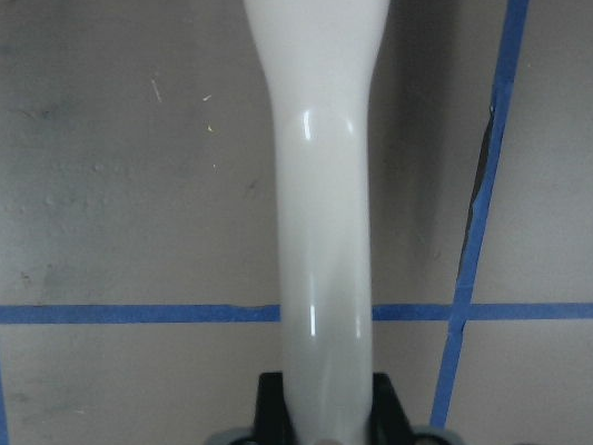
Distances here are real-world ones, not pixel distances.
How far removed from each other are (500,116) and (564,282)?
10.3cm

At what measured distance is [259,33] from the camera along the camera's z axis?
13.1cm

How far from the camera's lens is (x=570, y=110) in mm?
247

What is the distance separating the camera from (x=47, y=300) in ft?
0.79

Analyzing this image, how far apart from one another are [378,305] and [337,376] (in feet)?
0.46

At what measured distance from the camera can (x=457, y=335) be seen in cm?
28.1

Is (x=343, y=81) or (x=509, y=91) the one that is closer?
(x=343, y=81)

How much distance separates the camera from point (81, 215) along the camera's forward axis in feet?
0.75

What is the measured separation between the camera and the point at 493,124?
0.24 meters

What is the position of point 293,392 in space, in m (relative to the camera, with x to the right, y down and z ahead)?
(-0.001, 0.044, 0.135)

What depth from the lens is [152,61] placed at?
213 mm

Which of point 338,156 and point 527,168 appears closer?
point 338,156

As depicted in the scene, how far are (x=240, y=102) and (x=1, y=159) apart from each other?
105 mm

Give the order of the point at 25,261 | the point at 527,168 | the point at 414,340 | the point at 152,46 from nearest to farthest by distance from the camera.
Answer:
the point at 152,46 < the point at 25,261 < the point at 527,168 < the point at 414,340

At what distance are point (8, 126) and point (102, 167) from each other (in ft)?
0.13

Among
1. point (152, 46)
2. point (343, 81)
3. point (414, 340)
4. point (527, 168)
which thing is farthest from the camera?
point (414, 340)

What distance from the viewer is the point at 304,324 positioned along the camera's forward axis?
13.3 cm

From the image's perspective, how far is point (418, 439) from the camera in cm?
11.7

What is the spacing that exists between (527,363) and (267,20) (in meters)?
0.25

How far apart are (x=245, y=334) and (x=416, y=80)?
0.483ft

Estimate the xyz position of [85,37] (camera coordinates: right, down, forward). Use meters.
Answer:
(-0.085, -0.075, 0.206)

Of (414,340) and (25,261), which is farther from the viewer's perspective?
(414,340)

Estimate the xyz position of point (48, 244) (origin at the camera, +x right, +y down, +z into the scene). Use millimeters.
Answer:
(-113, 10, 231)
